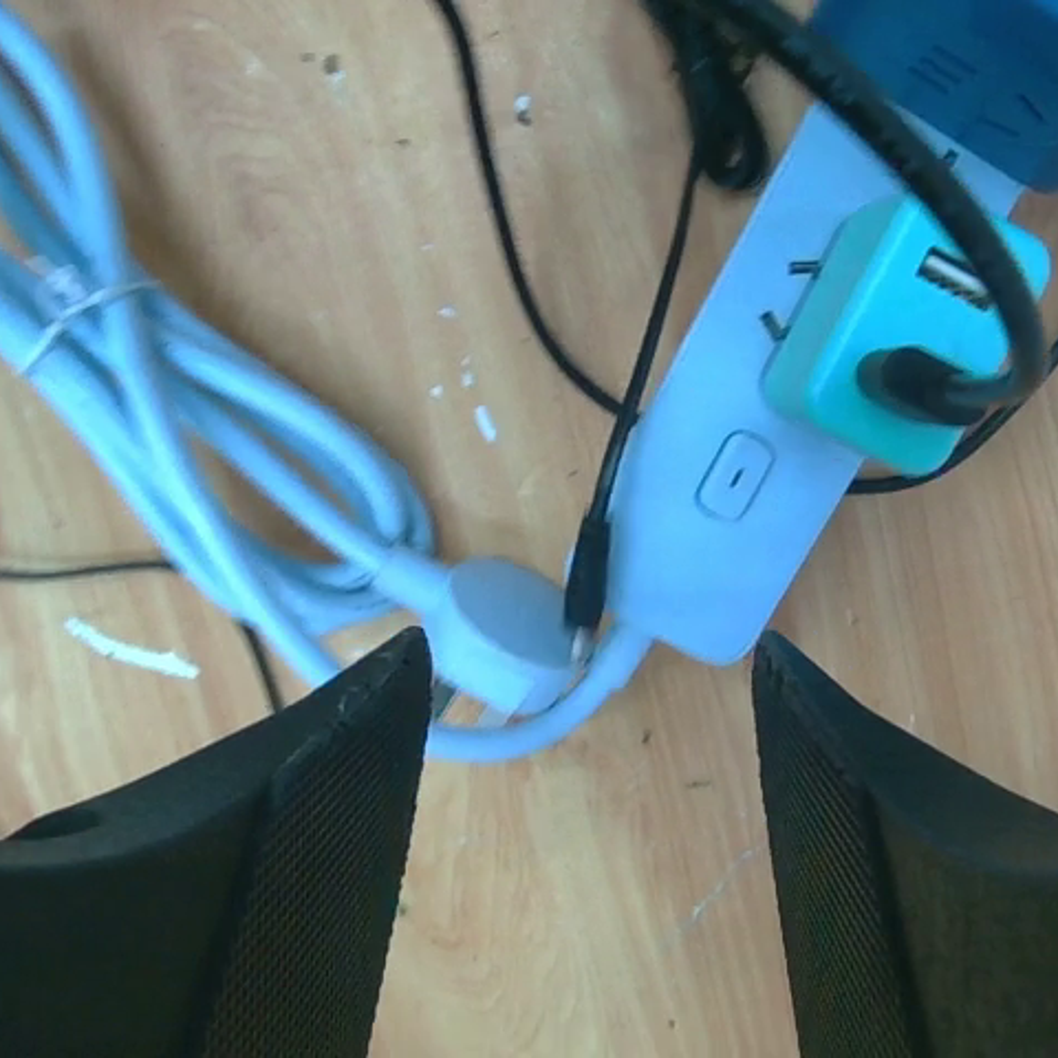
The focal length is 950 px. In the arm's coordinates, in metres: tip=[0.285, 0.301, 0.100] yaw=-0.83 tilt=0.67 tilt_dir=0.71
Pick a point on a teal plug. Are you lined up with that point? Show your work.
Teal plug: at (893, 296)
Where the gripper would land, going straight down: (594, 572)
Gap right in the image ≈ 0.045 m
Gap up in the image ≈ 0.054 m
Image right, in the arm's axes = (cos(yaw), sin(yaw)) = (cos(-0.83), sin(-0.83)) = (0.675, -0.738)
Image up, in the arm's axes = (-sin(yaw), cos(yaw)) = (0.738, 0.675)
Move = gap right * image right + gap up * image up = 0.045 * (0.675, -0.738) + 0.054 * (0.738, 0.675) = (0.070, 0.003) m
New position = tip + move = (0.285, 0.301) + (0.070, 0.003) = (0.355, 0.304) m
Distance to move = sqrt(0.070^2 + 0.003^2) = 0.070 m
Lined up (within 0.02 m)? 0.070 >= 0.02, so no
